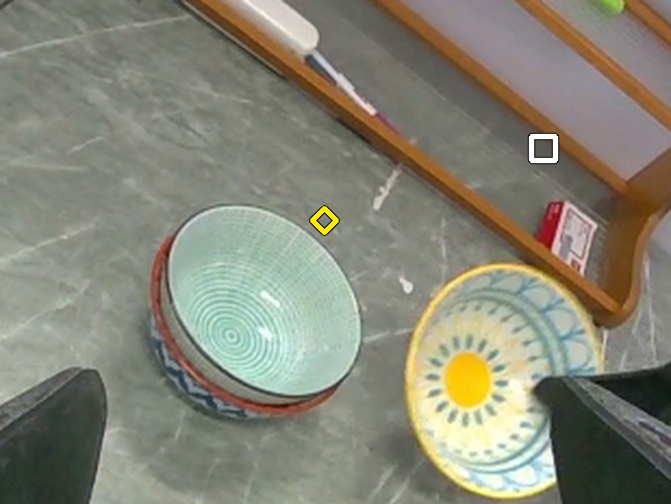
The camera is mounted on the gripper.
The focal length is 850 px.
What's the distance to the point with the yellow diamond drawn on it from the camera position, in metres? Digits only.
0.59
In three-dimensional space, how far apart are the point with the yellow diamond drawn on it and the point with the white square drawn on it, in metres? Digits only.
0.29
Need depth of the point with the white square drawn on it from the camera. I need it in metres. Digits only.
0.79
